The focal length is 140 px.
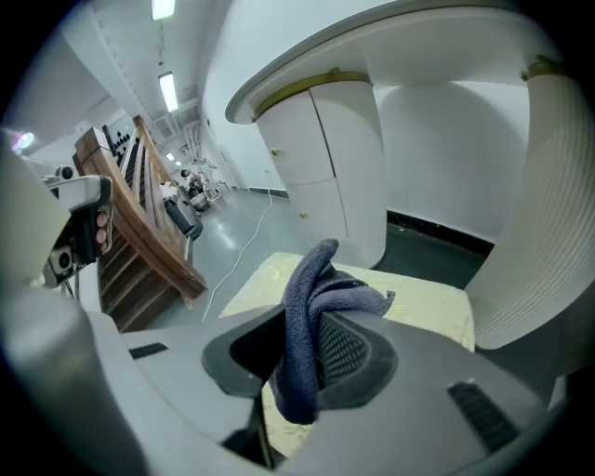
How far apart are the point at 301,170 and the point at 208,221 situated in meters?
2.341

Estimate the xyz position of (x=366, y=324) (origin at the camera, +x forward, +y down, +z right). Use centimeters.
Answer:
(6.6, 4.9, 3.8)

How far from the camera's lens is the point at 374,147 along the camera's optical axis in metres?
0.322

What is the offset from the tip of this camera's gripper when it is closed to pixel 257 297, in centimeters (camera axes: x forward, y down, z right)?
(10.1, 4.1, -5.7)

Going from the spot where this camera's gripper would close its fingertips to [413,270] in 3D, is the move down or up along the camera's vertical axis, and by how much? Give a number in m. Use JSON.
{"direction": "down", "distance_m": 0.101}

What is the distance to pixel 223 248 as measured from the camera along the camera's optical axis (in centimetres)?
129.9

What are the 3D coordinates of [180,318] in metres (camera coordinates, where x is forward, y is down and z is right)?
(0.749, 0.578, -0.843)

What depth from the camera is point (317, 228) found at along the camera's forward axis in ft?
1.631

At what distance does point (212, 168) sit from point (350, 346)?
4546 mm

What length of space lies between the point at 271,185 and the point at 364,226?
1.647 meters

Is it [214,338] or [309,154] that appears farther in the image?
[309,154]

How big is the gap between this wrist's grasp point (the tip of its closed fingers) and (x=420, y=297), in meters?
0.150

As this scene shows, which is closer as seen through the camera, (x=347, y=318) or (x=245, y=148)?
(x=347, y=318)

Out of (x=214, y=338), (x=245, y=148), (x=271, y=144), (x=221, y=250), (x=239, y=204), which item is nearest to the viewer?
(x=214, y=338)

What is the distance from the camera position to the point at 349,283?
103 mm

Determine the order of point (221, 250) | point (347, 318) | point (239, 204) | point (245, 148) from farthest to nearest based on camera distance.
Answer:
1. point (239, 204)
2. point (245, 148)
3. point (221, 250)
4. point (347, 318)

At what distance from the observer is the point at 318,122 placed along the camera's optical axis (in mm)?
266

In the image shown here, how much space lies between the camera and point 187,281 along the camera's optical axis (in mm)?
795

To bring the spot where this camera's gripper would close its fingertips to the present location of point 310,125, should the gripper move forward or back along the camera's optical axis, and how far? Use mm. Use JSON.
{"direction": "forward", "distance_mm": 169}

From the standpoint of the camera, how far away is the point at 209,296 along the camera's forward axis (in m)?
0.857

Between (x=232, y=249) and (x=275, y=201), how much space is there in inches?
33.38

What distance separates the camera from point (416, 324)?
0.346 feet

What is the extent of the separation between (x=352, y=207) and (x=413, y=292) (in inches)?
12.53

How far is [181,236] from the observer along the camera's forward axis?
1.455 meters

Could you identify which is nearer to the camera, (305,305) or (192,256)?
(305,305)

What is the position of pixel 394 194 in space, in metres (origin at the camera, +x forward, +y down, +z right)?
(0.667, -0.235, 0.525)

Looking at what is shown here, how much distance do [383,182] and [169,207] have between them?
88.69 inches
